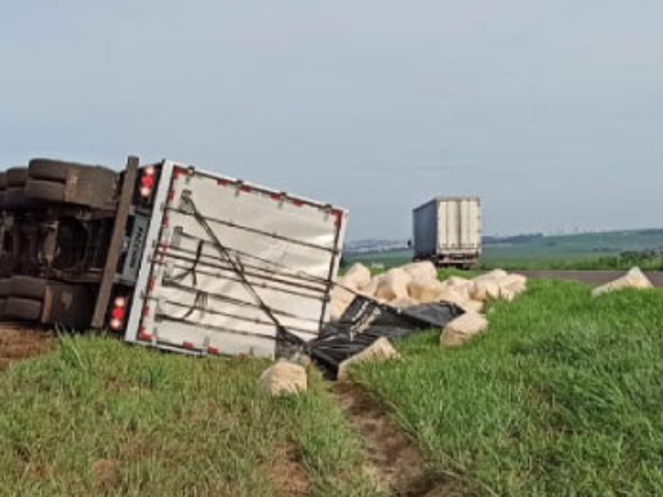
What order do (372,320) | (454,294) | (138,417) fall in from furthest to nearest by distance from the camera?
(454,294)
(372,320)
(138,417)

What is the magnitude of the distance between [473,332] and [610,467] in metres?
5.94

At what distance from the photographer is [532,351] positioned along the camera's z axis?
8442 millimetres

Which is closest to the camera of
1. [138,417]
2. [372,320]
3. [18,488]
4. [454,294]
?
[18,488]

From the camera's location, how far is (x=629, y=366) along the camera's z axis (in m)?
6.58

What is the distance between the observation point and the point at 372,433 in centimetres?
670

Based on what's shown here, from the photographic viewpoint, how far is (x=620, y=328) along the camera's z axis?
8808 mm

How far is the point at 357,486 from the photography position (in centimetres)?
482

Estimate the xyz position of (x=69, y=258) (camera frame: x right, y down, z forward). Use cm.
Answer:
(-412, 14, 1089)

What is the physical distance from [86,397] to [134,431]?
122 centimetres

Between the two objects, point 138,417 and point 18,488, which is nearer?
point 18,488

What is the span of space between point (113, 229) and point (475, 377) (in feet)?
19.1

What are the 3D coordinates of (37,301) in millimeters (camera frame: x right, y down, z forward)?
(-4380, 784, 10204)

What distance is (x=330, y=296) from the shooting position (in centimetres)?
1135

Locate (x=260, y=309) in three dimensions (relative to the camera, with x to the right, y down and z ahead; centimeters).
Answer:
(-110, 93, 1078)

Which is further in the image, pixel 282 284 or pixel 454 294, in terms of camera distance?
pixel 454 294

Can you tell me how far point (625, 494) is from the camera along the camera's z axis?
3.87 m

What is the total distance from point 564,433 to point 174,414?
11.1ft

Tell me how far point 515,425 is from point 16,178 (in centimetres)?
866

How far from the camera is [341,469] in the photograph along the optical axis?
204 inches

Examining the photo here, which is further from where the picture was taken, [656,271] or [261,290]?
[656,271]

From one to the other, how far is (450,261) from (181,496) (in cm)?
3841

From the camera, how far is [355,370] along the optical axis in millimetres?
8992
